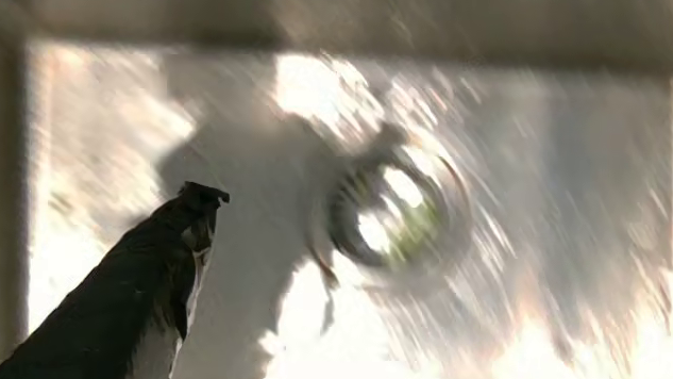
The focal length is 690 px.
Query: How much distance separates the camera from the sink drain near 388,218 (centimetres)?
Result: 50.0 cm
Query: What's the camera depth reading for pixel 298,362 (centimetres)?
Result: 48.6 cm
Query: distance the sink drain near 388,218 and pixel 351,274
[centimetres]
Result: 4.8 cm
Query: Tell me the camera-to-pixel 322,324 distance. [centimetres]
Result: 49.0 cm
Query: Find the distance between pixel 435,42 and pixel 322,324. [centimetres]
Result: 20.8 cm
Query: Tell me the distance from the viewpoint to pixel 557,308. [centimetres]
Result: 50.2 cm
